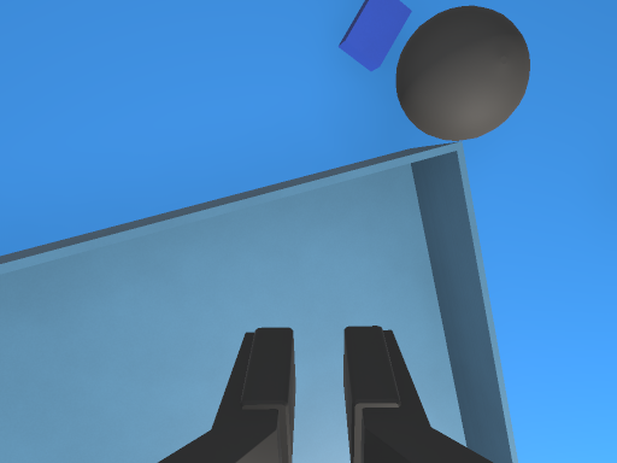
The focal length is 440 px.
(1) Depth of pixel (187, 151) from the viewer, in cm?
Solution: around 19.8 centimeters
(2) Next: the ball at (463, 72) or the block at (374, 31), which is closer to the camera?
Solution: the ball
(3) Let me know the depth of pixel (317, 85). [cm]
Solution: around 21.1 centimeters
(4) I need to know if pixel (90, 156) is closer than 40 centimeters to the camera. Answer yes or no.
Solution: yes
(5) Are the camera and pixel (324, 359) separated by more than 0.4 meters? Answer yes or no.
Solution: no
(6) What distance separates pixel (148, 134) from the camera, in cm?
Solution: around 19.3 centimeters
